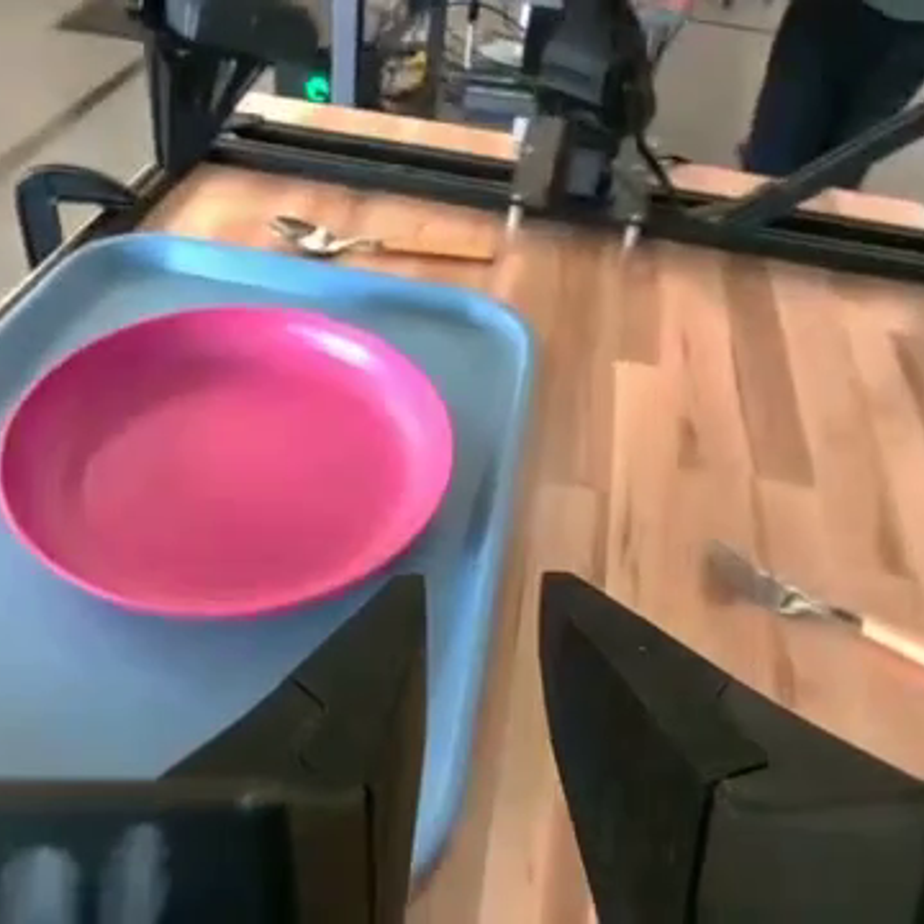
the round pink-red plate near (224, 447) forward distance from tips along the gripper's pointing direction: 38.1 centimetres
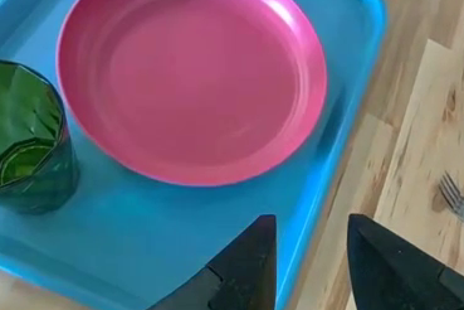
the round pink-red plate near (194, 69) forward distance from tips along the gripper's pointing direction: 32.2 centimetres
